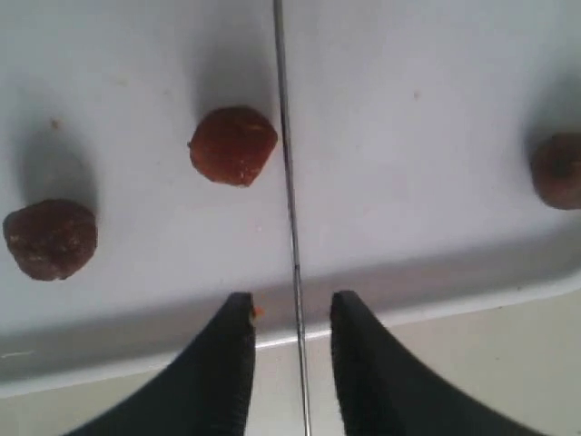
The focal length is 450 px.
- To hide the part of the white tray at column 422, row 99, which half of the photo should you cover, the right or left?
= right
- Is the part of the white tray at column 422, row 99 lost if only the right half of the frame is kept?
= no
